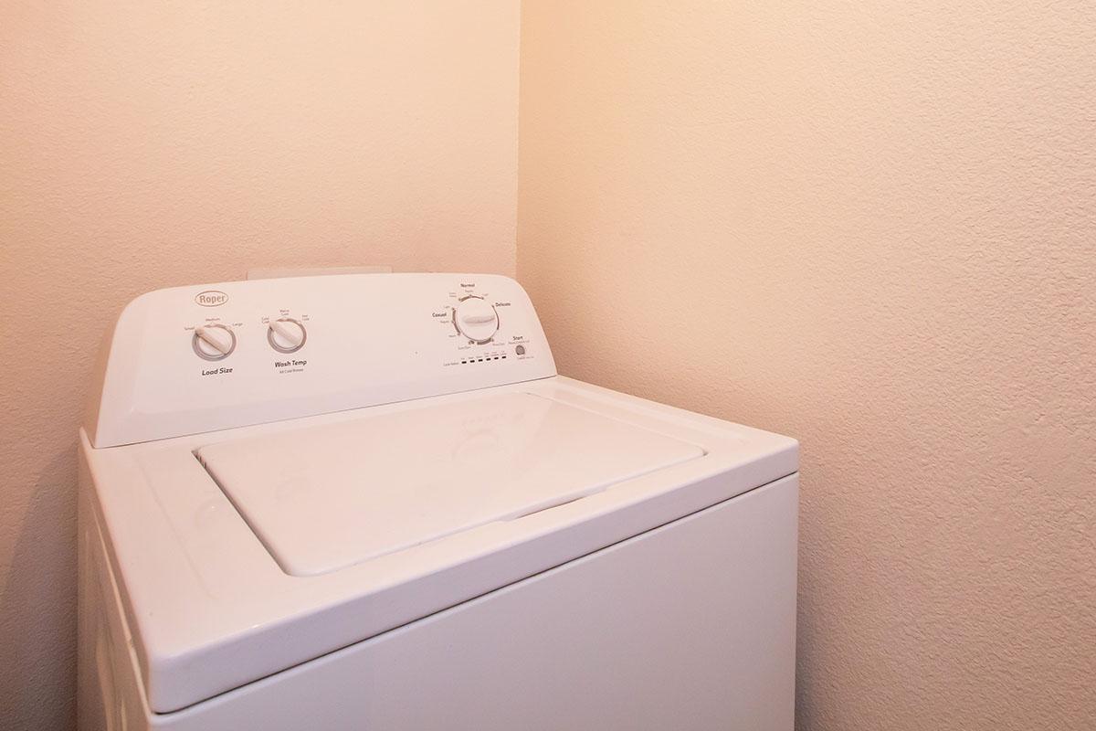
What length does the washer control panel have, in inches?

close to 24.4 in

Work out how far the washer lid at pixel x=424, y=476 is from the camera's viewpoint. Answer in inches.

Roughly 31.3 in.

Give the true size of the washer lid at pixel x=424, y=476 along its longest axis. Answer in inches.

Looks like 20.1 in.

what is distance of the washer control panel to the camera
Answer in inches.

Depth: 41.4 in.

